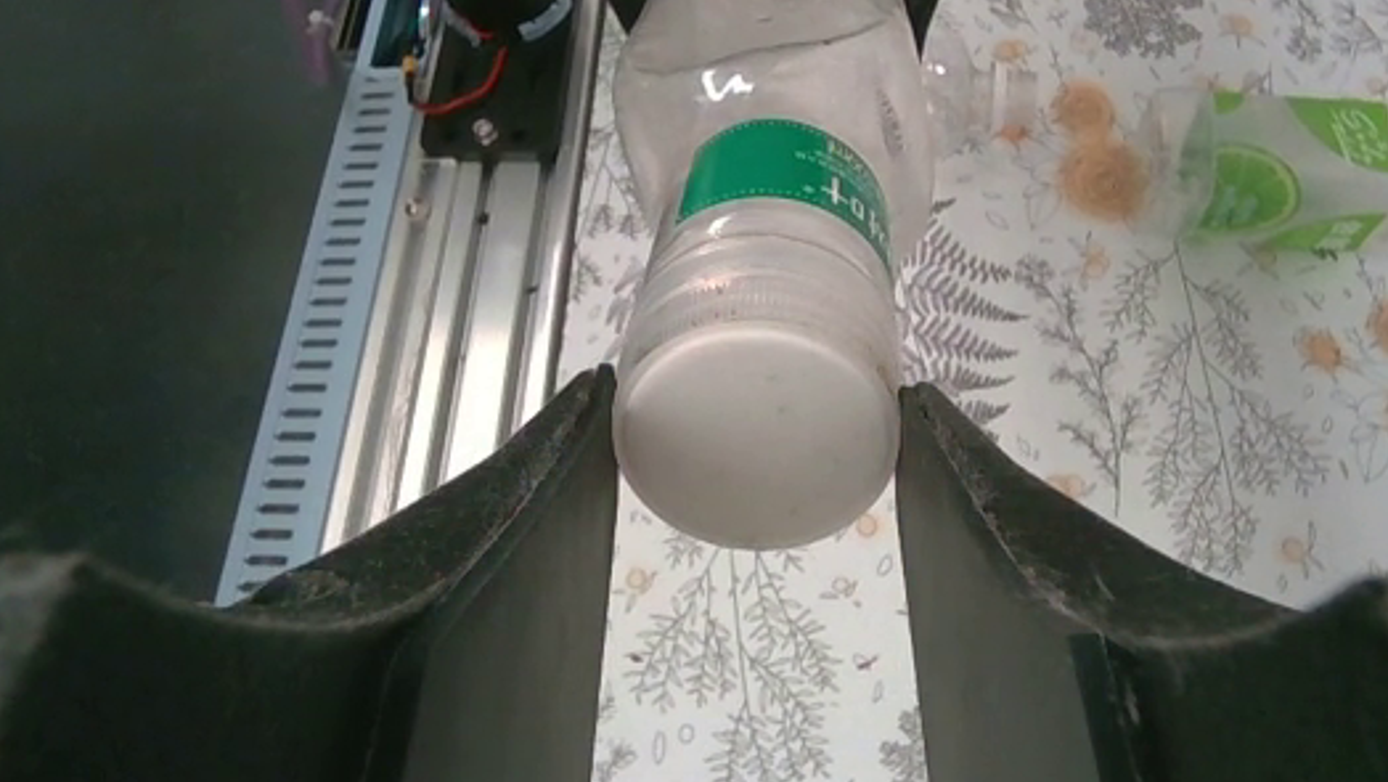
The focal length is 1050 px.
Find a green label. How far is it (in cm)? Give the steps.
Location: (788, 160)
Edges: (695, 162), (886, 205)
Size in pixels = √((886 − 695)² + (205 − 162)²) = 196 px
Real size ≈ 3.2 cm
Distance = focal length × real size ÷ size in pixels = 1050 × 3.2 ÷ 196 = 17.1 cm
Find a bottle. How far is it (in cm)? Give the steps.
Location: (1283, 173)
Edges: (1334, 254), (1342, 100)
Size in pixels = √((1342 − 1334)² + (254 − 100)²) = 154 px
Real size ≈ 6.7 cm
Distance = focal length × real size ÷ size in pixels = 1050 × 6.7 ÷ 154 = 45.7 cm
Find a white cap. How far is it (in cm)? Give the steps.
Location: (758, 364)
Edges: (756, 239), (756, 547)
Size in pixels = 547 − 239 = 308 px
Real size ≈ 4.2 cm
Distance = focal length × real size ÷ size in pixels = 1050 × 4.2 ÷ 308 = 14.3 cm
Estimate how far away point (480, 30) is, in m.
0.54
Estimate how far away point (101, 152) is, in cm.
54.7
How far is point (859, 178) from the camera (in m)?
0.17
